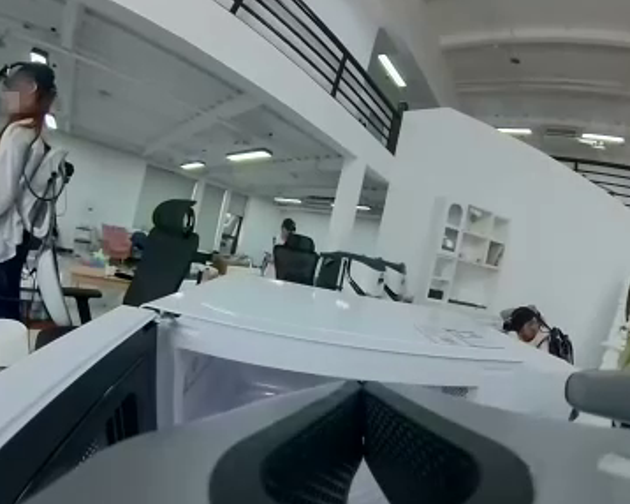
| range to pixel <317, 53> (centimetres) | 272 |
| front-most of pixel <461, 295>, pixel <236, 386> | pixel <236, 386> |
| sensor-to-pixel <176, 418> distance (centimetres) | 20 |
| pixel <530, 155> distance from viewpoint (centimetres) | 248 |
| pixel <507, 235> distance to camera (centimetres) | 258 |
| depth of pixel <424, 208> (centimetres) | 329 |
